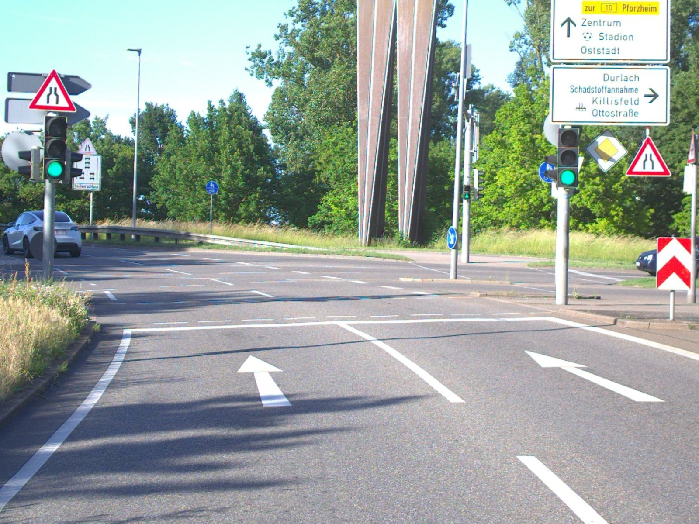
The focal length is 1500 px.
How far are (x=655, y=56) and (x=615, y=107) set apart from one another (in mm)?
1195

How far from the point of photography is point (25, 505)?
329 inches

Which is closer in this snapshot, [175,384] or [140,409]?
[140,409]

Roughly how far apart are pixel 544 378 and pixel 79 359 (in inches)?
211

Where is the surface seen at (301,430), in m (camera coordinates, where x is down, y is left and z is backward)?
(1.28, 0.37, -11.43)

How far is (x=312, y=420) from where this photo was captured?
1202 cm

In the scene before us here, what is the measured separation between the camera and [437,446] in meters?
10.6

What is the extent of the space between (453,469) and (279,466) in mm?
1123

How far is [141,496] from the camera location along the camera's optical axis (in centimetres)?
869

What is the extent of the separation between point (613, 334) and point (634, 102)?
27.5 ft

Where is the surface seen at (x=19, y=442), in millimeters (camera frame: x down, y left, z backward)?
(1319, 2413, -10948)

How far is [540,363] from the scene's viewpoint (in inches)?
662

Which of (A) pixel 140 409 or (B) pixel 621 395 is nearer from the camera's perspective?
(A) pixel 140 409

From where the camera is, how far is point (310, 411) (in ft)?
40.9

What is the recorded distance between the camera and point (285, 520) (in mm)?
7967

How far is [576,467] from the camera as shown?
9767 millimetres

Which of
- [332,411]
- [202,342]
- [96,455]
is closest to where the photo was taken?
[96,455]

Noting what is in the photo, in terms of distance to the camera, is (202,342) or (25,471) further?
(202,342)

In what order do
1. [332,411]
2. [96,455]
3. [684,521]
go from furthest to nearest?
[332,411]
[96,455]
[684,521]

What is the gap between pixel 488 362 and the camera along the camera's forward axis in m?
16.8

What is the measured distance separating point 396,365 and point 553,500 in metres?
7.95

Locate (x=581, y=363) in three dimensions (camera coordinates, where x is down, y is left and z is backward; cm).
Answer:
(113, -258, -1665)

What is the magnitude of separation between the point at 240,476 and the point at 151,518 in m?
1.37
